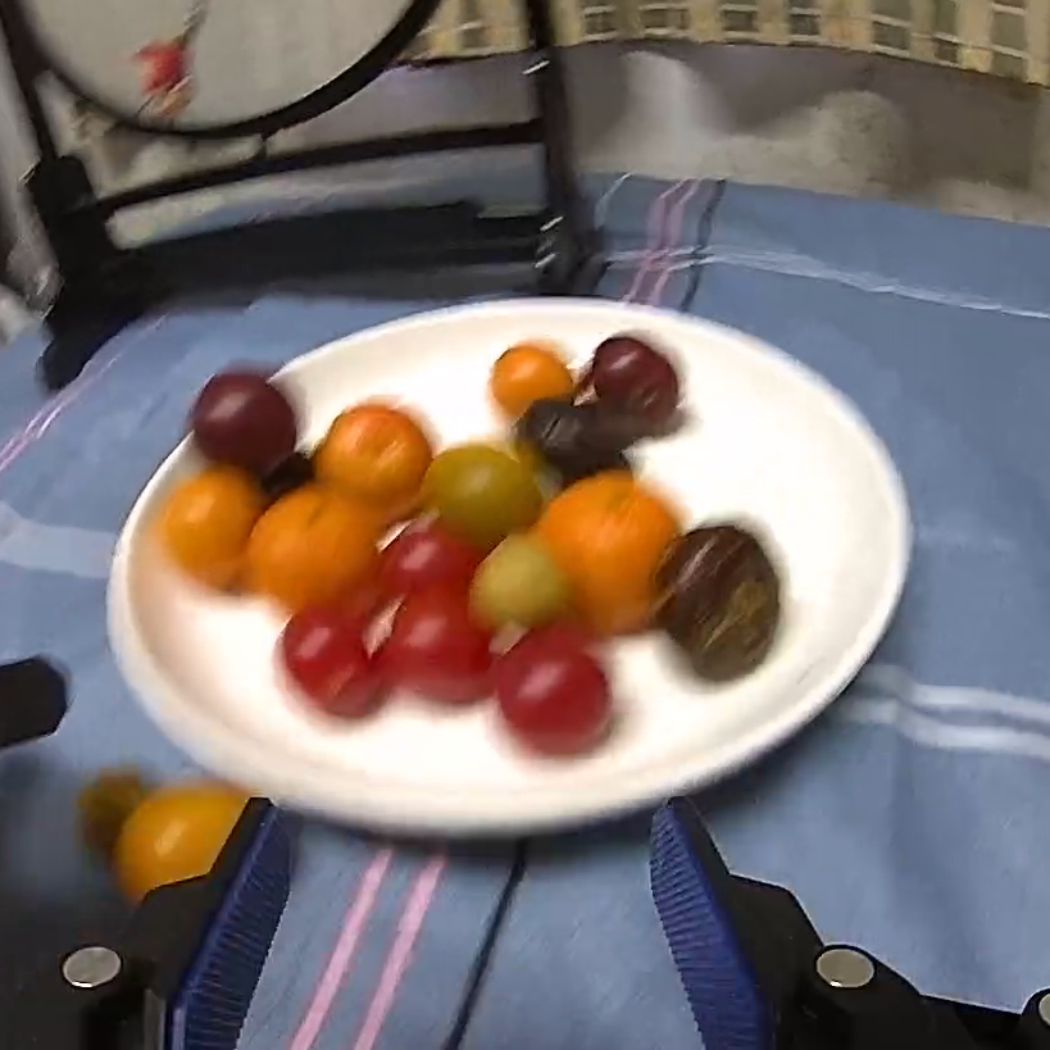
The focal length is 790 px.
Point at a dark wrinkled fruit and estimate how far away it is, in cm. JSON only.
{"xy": [721, 582], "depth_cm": 19.5}
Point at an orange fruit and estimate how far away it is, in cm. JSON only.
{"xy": [607, 531], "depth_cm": 21.1}
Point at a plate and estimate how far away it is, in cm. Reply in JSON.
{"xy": [855, 559], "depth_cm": 21.3}
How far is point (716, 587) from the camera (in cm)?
19.5
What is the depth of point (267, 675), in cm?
23.5
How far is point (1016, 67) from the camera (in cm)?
54.3
